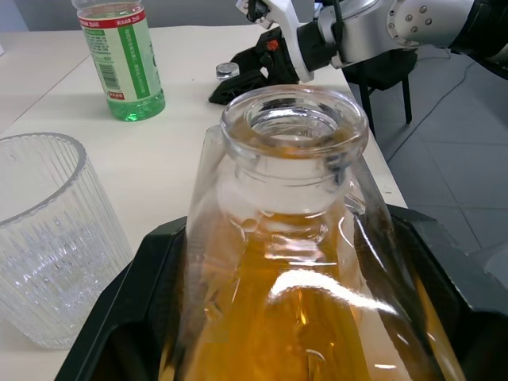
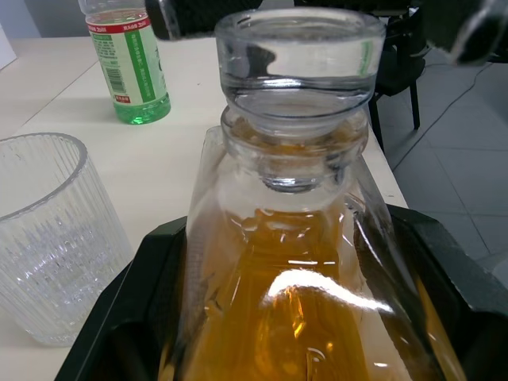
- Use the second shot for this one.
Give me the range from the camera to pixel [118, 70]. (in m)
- Close to 0.320 meters.
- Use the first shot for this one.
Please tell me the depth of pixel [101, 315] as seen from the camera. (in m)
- Maybe 0.062 meters.
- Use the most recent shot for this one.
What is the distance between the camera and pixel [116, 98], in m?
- I'd say 0.348 meters.
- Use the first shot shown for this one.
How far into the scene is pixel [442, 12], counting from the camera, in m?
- About 0.273 meters from the camera.
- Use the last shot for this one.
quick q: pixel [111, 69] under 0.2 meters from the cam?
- No
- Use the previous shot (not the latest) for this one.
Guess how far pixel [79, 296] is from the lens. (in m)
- Around 0.149 meters.
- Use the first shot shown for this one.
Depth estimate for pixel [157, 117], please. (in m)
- It's about 0.366 meters away.
